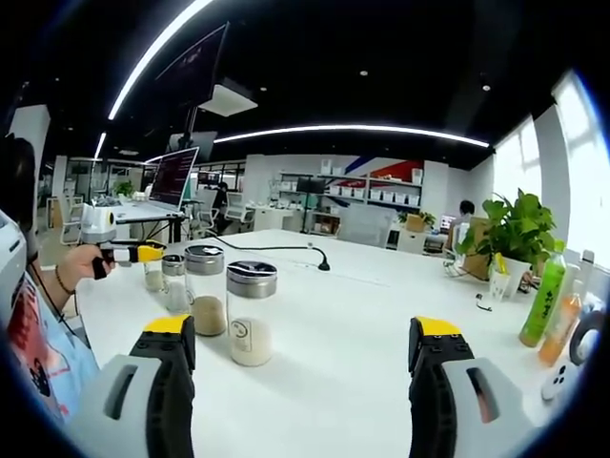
* **the small bottle near <152, 272> depth estimate:** 0.30 meters
* **point <208, 175> distance to camera:** 4.81 meters
* **point <196, 231> distance to camera:** 2.46 meters
* **point <315, 338> depth:** 0.27 meters
* **point <446, 306> depth (from camera):** 0.37 meters
* **farther target (point <359, 199>, point <229, 244>):** Point <359, 199>
* **line length the small bottle near <152, 272> to point <196, 231>:** 2.46 meters
* **depth reading for point <352, 184>:** 5.06 meters
